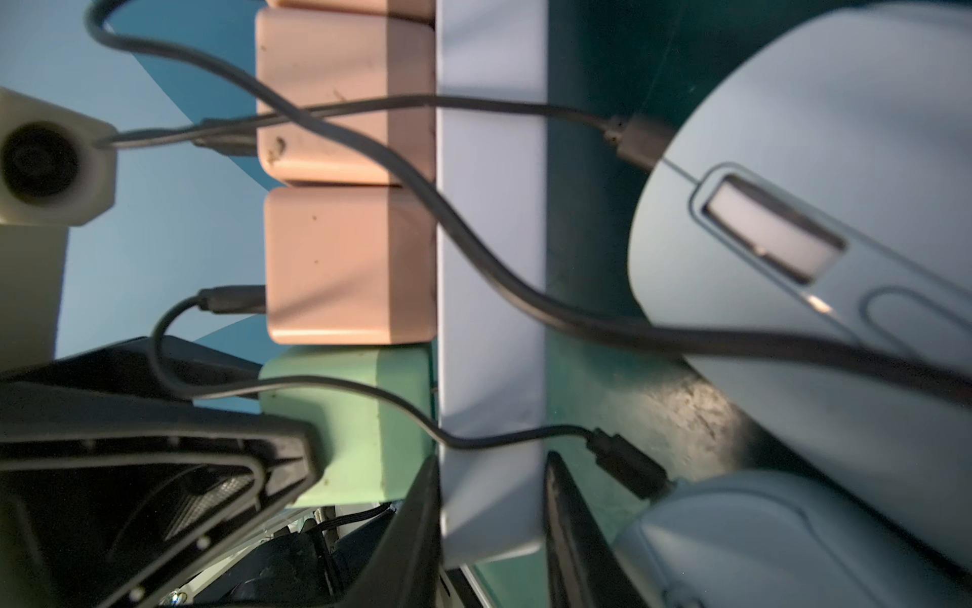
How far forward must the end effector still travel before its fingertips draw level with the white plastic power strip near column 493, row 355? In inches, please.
0.2 inches.

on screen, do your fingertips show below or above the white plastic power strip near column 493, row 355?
Below.

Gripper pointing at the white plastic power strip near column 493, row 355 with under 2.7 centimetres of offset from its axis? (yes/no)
No.

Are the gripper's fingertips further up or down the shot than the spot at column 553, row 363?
Down.

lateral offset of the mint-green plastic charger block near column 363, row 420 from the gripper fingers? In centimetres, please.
Left: 3.3 centimetres.

